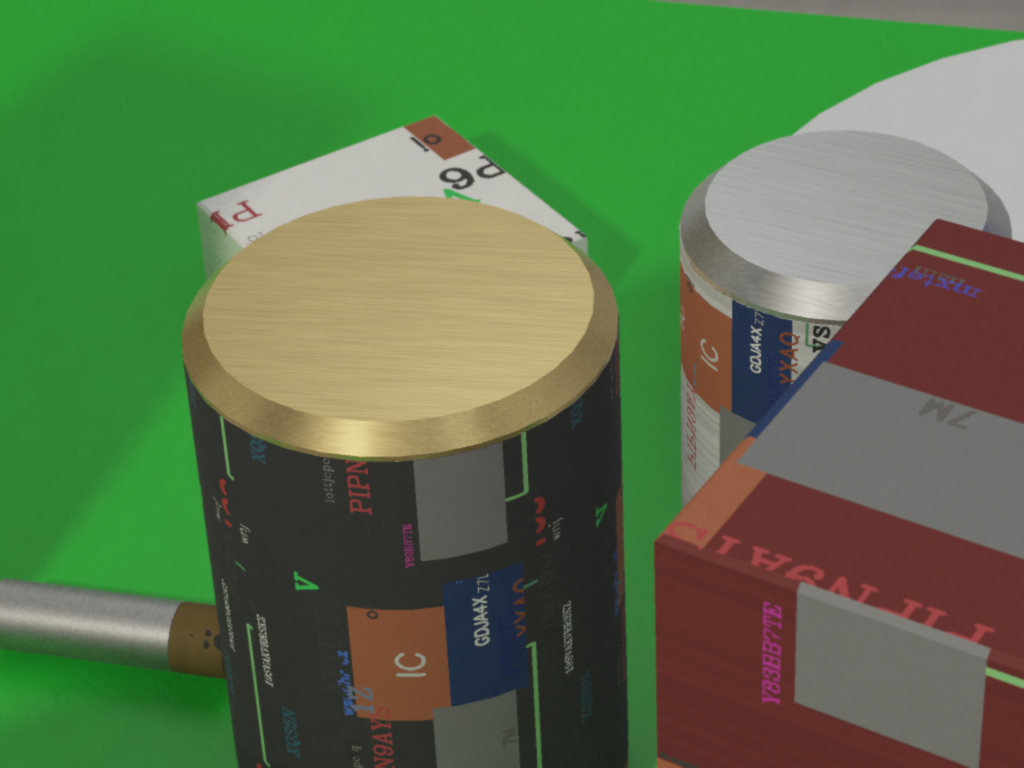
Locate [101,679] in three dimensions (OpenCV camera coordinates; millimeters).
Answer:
(-82, 59, 578)

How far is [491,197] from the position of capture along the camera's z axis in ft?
2.191

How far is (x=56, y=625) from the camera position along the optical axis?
0.574 metres

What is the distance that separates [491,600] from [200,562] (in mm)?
139

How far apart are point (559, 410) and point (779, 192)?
1.97 inches

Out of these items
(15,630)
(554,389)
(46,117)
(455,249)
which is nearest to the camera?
(554,389)

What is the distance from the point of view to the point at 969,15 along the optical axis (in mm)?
2472

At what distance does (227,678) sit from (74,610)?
6.2 centimetres

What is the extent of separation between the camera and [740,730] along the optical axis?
0.997 feet

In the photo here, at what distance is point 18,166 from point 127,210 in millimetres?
38

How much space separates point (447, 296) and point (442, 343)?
0.044ft

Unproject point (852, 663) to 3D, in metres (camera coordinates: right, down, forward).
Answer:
(0.034, 0.028, 0.289)

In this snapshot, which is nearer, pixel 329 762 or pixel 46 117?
pixel 329 762

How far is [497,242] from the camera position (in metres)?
0.500

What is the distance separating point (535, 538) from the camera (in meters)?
0.479

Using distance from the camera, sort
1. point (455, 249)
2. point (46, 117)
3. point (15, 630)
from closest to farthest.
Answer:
point (455, 249), point (15, 630), point (46, 117)

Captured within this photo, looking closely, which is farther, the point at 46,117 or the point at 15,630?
the point at 46,117

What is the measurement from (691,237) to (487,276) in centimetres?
4.6

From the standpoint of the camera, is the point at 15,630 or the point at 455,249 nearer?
the point at 455,249

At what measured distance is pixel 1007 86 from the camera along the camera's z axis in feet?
2.332

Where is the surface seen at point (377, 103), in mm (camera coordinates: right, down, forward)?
(-35, -73, 752)

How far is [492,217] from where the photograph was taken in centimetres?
50.6

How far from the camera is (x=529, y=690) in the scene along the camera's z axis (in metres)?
0.497
